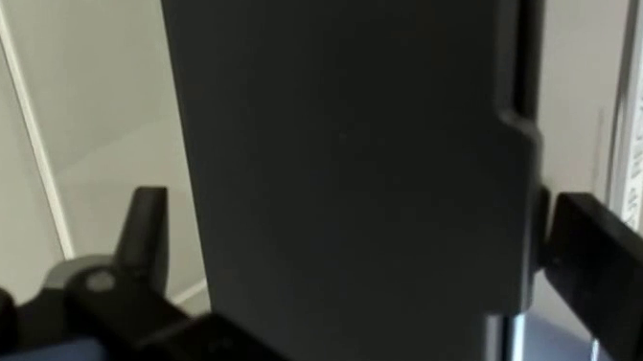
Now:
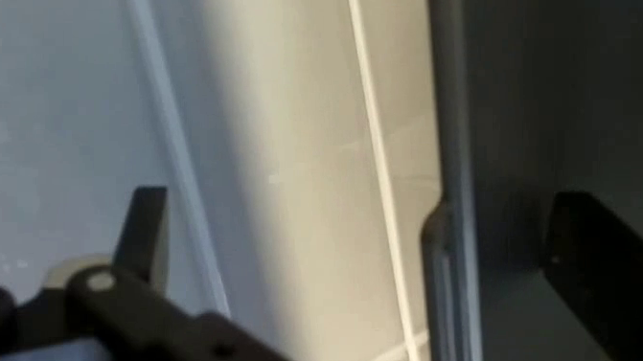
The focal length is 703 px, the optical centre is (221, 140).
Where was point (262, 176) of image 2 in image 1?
out of view
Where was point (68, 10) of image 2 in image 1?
out of view
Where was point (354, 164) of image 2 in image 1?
[15, 177]
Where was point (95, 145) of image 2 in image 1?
out of view
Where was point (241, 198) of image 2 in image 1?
out of view
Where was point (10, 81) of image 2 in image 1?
out of view
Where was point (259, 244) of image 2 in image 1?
out of view
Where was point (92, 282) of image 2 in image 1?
on the gripper
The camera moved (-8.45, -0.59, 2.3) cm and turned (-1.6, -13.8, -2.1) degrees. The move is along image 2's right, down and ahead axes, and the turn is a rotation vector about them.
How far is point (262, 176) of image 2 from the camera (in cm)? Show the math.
In image 1: out of view, so can't triangulate
Depth by eye ≈ 33.3 cm
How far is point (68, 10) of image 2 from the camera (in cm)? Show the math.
In image 1: out of view, so can't triangulate
Depth by eye ≈ 27.7 cm
